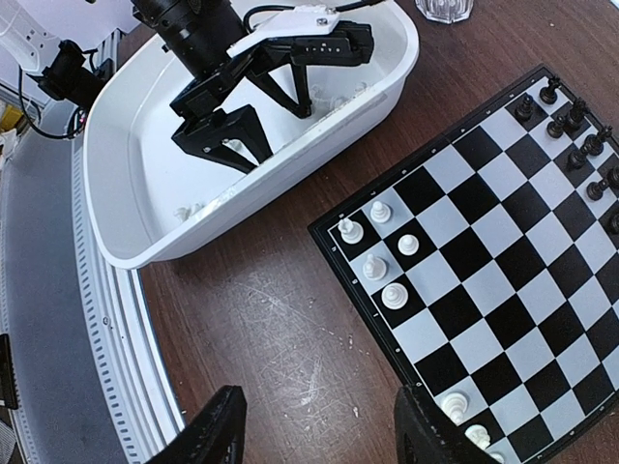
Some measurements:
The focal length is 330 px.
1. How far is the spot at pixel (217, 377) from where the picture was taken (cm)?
28.9 centimeters
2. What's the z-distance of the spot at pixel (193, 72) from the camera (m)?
0.214 meters
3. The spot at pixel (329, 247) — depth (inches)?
10.5 inches
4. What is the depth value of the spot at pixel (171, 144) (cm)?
37.3 centimeters
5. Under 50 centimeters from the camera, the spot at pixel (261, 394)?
yes
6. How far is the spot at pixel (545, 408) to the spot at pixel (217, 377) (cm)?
29.3 centimeters
